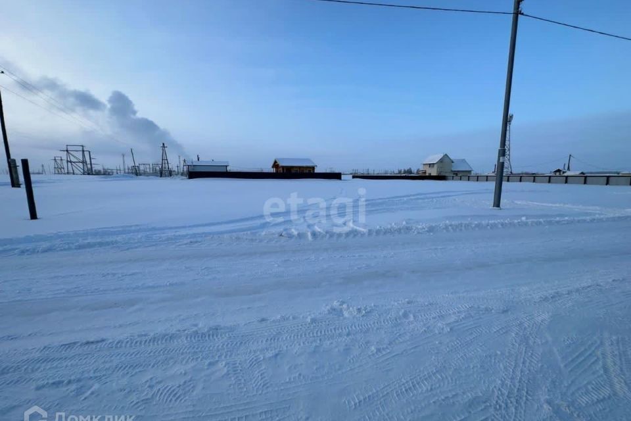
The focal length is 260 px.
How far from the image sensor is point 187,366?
2.24 m

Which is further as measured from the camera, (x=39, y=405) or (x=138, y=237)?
(x=138, y=237)

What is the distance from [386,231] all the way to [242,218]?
4279mm

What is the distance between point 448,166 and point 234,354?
66924 millimetres

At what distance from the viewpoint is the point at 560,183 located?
2947 cm

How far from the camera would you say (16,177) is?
20844 mm

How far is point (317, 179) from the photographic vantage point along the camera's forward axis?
37.3 meters

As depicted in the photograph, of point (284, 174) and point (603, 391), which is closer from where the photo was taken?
point (603, 391)

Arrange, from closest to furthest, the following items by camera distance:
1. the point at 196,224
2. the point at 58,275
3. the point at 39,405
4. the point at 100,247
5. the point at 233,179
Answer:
the point at 39,405 → the point at 58,275 → the point at 100,247 → the point at 196,224 → the point at 233,179

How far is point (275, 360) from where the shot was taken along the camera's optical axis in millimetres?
2320

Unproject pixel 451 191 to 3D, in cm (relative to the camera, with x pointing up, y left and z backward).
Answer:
(132, -963, -1855)

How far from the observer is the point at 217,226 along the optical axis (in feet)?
22.8

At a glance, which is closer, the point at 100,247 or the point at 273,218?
the point at 100,247

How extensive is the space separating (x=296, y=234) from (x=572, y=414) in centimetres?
501

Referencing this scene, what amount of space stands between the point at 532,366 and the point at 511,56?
11837mm

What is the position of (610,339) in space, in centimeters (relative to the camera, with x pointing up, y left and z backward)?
(-127, -291, -260)

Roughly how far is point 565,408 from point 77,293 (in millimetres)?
5138

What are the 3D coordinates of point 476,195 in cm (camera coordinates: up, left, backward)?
(97, -1008, -1648)

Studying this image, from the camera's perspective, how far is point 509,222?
7.70 m

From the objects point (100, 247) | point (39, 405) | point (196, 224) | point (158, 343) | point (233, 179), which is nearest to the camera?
point (39, 405)

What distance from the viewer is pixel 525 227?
734cm

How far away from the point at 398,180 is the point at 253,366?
134 feet

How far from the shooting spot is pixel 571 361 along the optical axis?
91.1 inches
